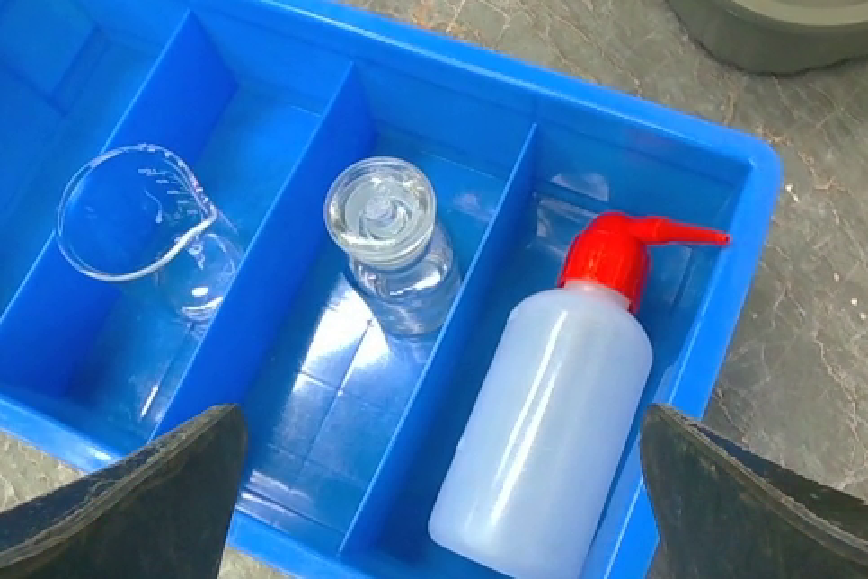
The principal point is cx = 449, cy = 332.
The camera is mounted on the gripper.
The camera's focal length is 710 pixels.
What is the vector from the point where the gripper's fingertips close together to the squeeze bottle? Camera axes: x right, y down, z forward. Unit: cm.
=> 3.2, 2.6, 9.8
Tell me the x, y, z offset in cm from the gripper's fingertips to the glassware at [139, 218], along camera axes x right, y down, z forward.
=> -14.1, -7.3, 17.2
